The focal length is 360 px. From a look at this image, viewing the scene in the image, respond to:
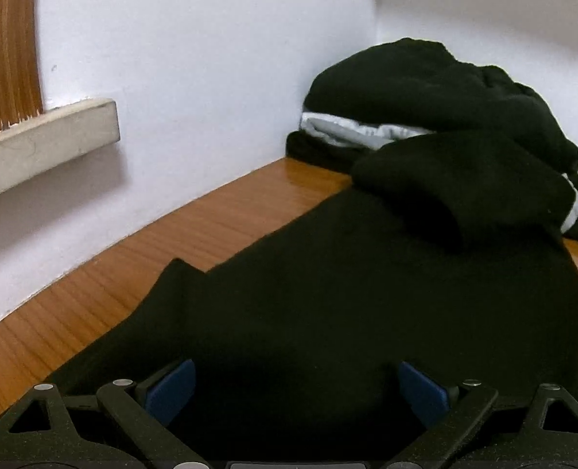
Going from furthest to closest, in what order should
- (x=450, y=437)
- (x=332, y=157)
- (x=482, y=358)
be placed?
(x=332, y=157) > (x=482, y=358) > (x=450, y=437)

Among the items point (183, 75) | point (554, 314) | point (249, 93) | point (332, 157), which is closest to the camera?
point (554, 314)

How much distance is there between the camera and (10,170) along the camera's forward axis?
0.142 metres

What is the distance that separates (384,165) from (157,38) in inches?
8.53

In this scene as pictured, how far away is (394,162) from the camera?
0.304 meters

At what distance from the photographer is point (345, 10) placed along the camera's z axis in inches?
18.38

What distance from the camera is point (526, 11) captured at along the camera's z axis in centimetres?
43.1

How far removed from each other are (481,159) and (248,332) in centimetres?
25.4

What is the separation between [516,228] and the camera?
0.821ft

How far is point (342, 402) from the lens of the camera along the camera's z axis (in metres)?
0.125

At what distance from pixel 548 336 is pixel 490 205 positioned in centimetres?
12.4

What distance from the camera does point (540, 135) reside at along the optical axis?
1.006 feet

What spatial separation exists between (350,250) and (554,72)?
0.556 meters

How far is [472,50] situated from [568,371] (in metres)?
0.578

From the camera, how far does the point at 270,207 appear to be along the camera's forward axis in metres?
0.320

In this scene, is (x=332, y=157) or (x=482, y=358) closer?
(x=482, y=358)

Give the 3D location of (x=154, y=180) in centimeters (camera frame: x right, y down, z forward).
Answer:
(-10.8, -4.6, 27.9)

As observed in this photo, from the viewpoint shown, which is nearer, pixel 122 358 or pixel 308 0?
pixel 122 358

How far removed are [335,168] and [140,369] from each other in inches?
12.66

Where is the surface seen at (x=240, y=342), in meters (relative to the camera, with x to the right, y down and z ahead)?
(-0.019, 0.042, 0.136)

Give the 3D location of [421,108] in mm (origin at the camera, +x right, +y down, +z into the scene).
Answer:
(142, -140, 362)

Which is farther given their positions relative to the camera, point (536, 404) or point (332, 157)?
point (332, 157)

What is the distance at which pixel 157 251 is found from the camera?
25.4 centimetres
